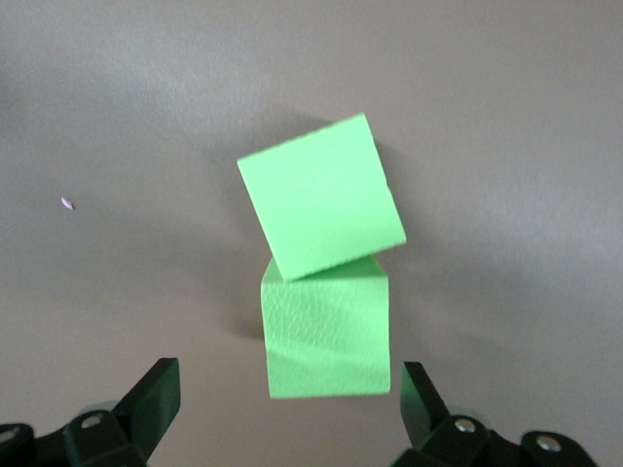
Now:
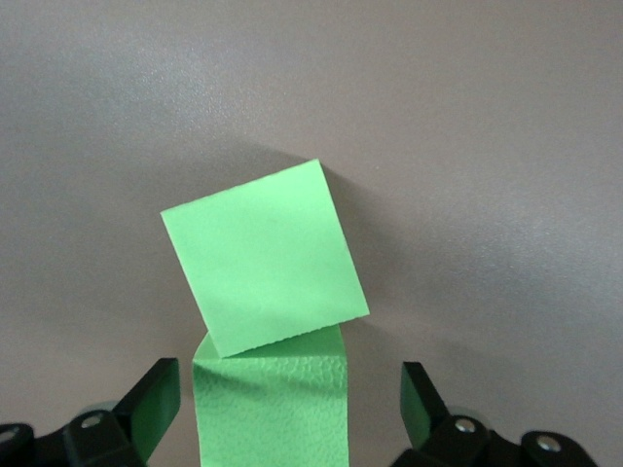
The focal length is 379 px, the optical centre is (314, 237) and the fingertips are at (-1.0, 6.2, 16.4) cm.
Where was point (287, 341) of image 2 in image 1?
[339, 269]
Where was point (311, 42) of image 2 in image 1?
[344, 24]
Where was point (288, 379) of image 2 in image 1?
[339, 299]
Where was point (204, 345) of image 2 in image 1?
[271, 271]
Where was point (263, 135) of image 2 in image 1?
[307, 105]
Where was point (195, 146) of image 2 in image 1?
[247, 116]
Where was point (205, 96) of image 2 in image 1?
[255, 72]
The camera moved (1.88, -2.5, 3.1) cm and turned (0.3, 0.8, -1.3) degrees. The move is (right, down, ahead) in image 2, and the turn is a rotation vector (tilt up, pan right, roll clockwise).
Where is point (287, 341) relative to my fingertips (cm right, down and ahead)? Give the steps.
In image 1: (339, 269)
Lens distortion: small
Corrected for the turn = (339, 269) rotated by (-0.3, -0.8, 1.3) degrees = (333, 271)
Disparity in y = 271 - 341 = -70 px
Pixels from centre = 271 - 237 = 34 px
Depth = (focal length · move down - pixels from centre · move ahead) / disparity = (379 · (-2.5) - 34 · 3.1) / (-70) = (-947.5 - 105.4) / (-70) = -1052.9 / (-70) = 15.0 cm
Right of the camera = (x - centre x) · depth / focal length = (287 - 314) · 15.0 / 379 = -1.1 cm
Down from the camera = (y - centre y) · depth / focal length = (341 - 237) · 15.0 / 379 = 4.1 cm
Offset = (right, down, depth) - fingertips = (-1.1, 4.1, 15.0) - (-1.0, 6.2, 16.4) = (-0.1, -2.1, -1.4) cm
Between the fingers? no
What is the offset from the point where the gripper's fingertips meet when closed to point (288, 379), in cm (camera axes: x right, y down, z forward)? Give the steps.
In image 1: (339, 299)
Lens distortion: small
Corrected for the turn = (339, 299) rotated by (-0.3, -0.8, 1.3) degrees = (332, 301)
Disparity in y = 301 - 379 = -78 px
Pixels from centre = 301 - 237 = 64 px
Depth = (focal length · move down - pixels from centre · move ahead) / disparity = (379 · (-2.5) - 64 · 3.1) / (-78) = (-947.5 - 198.4) / (-78) = -1145.9 / (-78) = 14.7 cm
Right of the camera = (x - centre x) · depth / focal length = (288 - 314) · 14.7 / 379 = -1.0 cm
Down from the camera = (y - centre y) · depth / focal length = (379 - 237) · 14.7 / 379 = 5.5 cm
Offset = (right, down, depth) - fingertips = (-1.0, 5.5, 14.7) - (-1.0, 6.2, 16.4) = (0.0, -0.7, -1.7) cm
Between the fingers? yes
